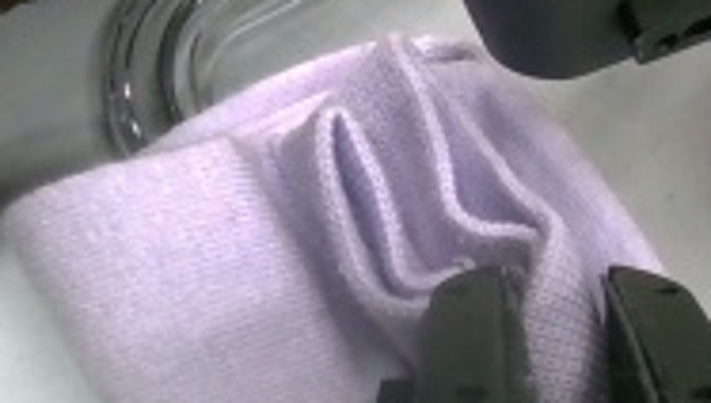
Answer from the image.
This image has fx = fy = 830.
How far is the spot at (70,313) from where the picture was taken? About 9.1 cm
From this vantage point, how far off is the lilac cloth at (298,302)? About 9.2 cm
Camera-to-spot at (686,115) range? About 17.5 cm
